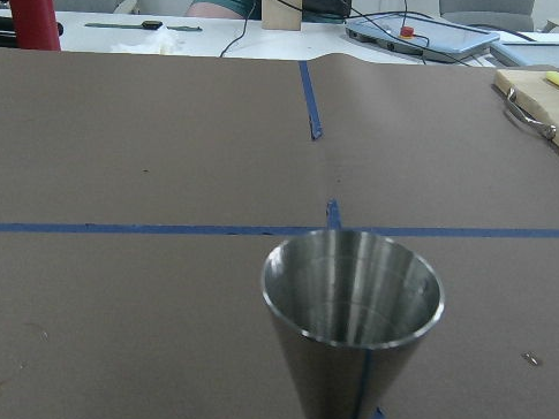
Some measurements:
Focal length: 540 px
Which one is more in the foreground, the surface at column 73, row 335 or the surface at column 108, row 93? Answer in a sentence.
The surface at column 73, row 335 and the surface at column 108, row 93 differ in depth, and the closer of them is the surface at column 73, row 335.
What distance is the surface at column 178, row 59 from the camera at? Answer in a sentence.
Measured from the camera, the surface at column 178, row 59 is 697 mm away.
Does the camera see the surface at column 378, row 240 at a greater distance than the surface at column 62, row 360? True or false?
false
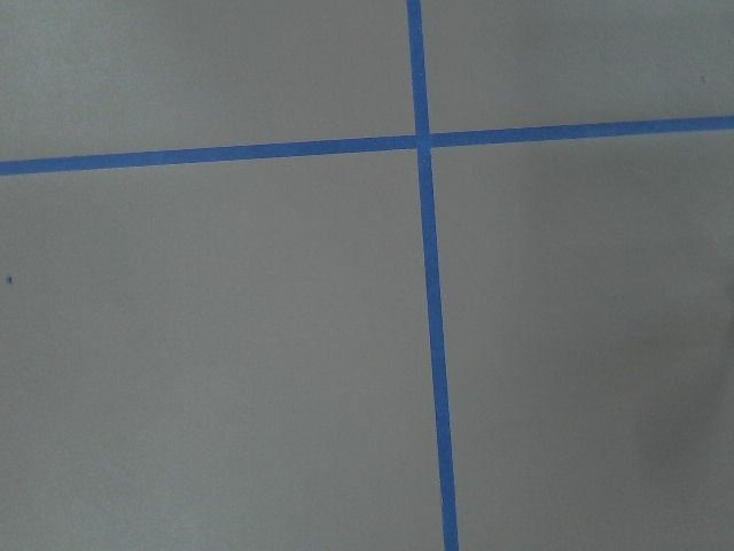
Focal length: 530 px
What distance is the surface at column 427, row 119 from the camera at? Answer in a sentence.
Measured from the camera, the surface at column 427, row 119 is 382 mm away.
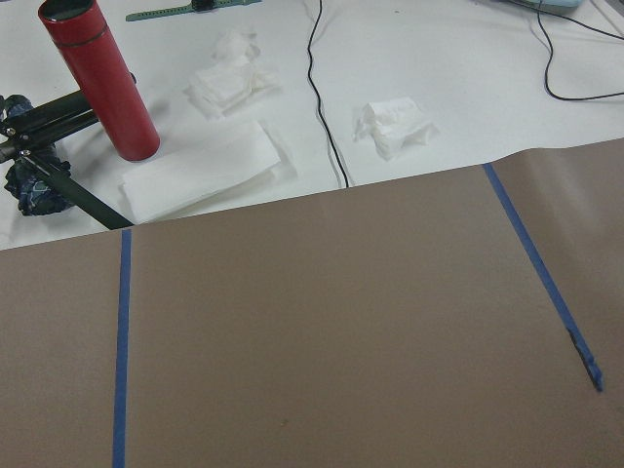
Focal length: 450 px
What distance is the surface at column 376, row 238 from the camera at? Answer in a sentence.
Measured from the camera, the surface at column 376, row 238 is 464 mm away.
